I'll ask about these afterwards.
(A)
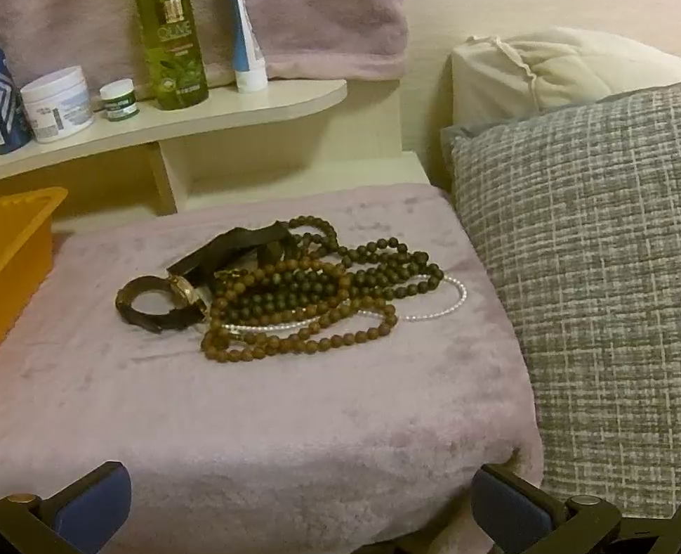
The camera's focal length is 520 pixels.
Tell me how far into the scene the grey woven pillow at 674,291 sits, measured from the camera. Around 24.4 cm.
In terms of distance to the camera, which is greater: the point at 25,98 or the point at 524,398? The point at 25,98.
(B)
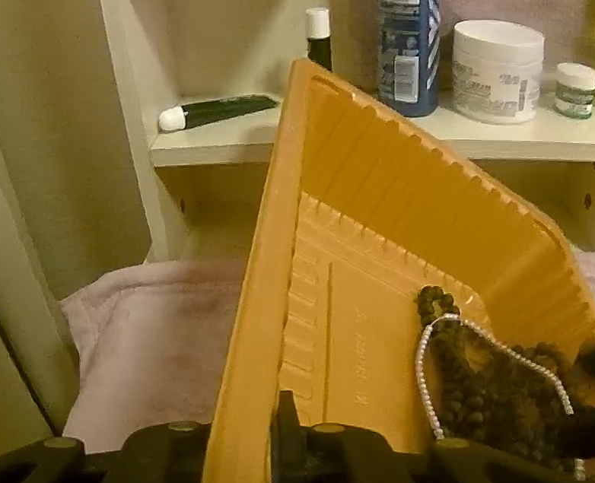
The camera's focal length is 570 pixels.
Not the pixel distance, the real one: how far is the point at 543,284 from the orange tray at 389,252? Around 10.1 cm.
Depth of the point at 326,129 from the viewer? Around 30.3 cm.
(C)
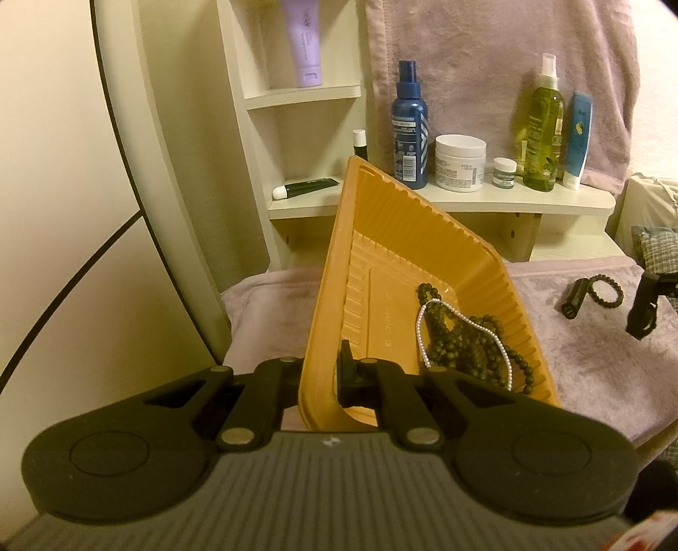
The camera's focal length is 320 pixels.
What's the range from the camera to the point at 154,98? Around 34.6 cm.
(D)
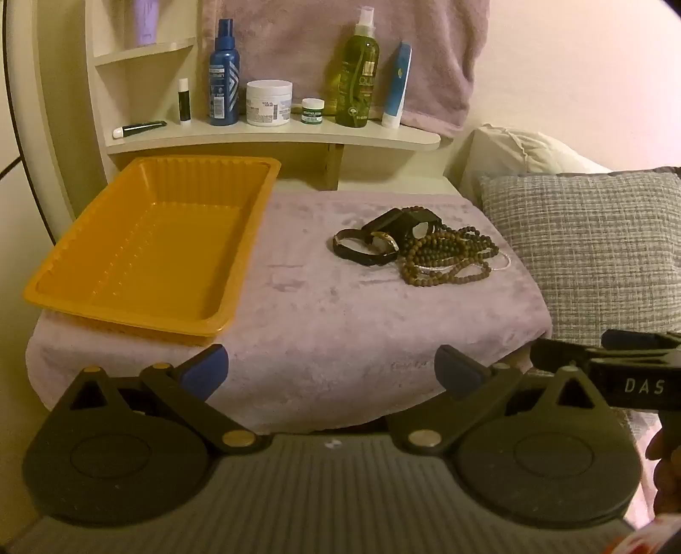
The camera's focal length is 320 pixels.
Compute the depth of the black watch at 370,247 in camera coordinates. Around 37.2 cm.
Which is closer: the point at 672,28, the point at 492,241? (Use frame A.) The point at 492,241.
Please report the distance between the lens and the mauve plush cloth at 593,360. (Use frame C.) Around 23.1 cm.
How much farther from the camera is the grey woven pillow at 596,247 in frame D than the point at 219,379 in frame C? 23.7 cm.
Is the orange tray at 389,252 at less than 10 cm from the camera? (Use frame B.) No.
